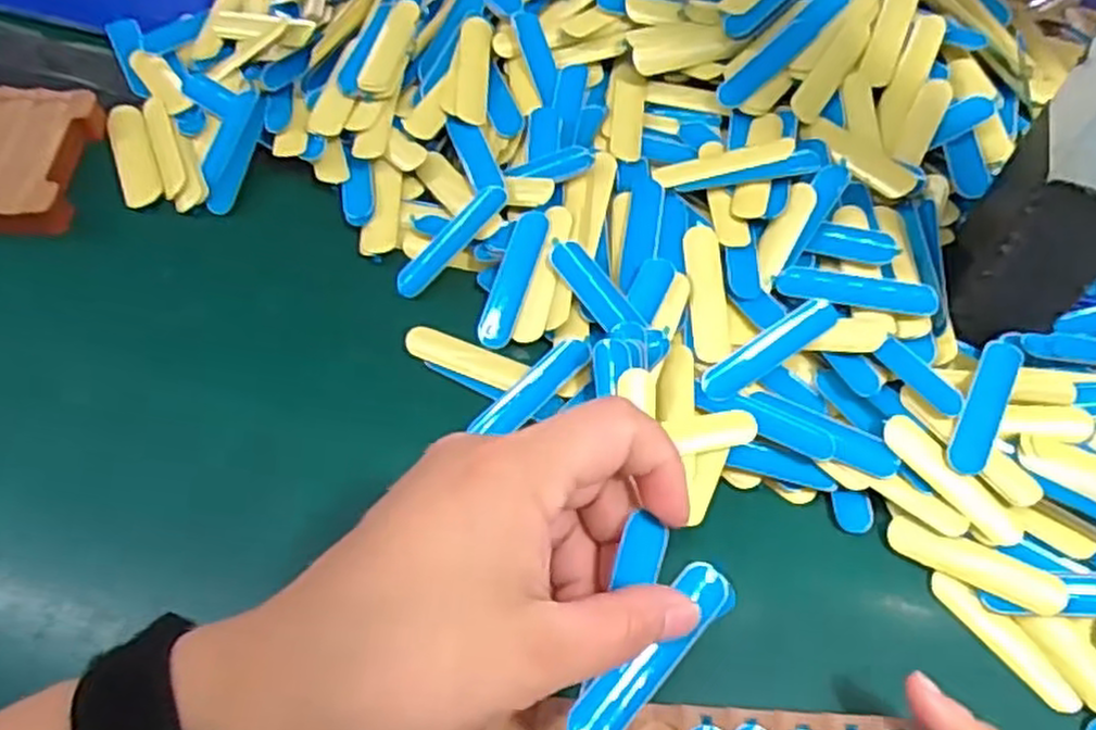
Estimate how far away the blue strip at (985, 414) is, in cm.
31.2
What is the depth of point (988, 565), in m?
0.295
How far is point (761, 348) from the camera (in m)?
0.322
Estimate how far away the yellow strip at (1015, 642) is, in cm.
29.0
